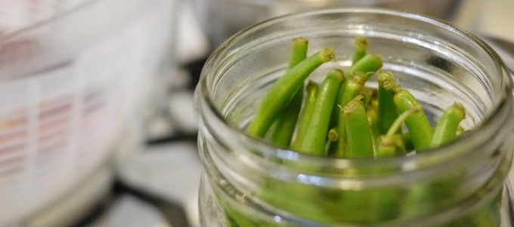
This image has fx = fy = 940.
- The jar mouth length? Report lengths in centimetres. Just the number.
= 8
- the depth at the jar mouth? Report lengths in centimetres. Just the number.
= 23
